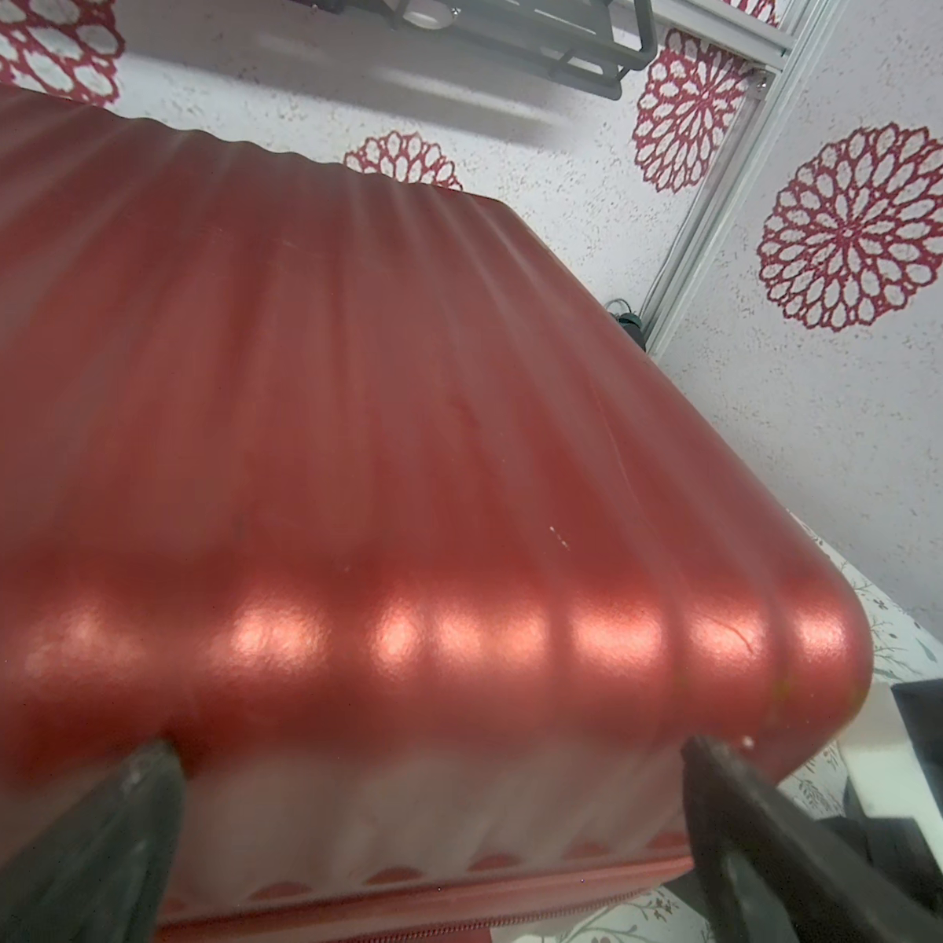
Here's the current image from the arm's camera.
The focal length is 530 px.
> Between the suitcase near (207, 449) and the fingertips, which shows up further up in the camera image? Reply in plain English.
In the camera image, the suitcase near (207, 449) appears further up.
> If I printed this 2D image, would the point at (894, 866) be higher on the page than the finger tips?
No.
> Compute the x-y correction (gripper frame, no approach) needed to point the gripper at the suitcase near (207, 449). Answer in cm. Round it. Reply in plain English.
The alignment correction needed for the suitcase near (207, 449) in gripper coordinates is 6 cm to the left and 3 cm up.
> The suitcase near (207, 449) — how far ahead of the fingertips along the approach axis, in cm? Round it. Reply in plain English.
Only counting the approach direction, the suitcase near (207, 449) is forward of the fingertip plane by 6 cm.
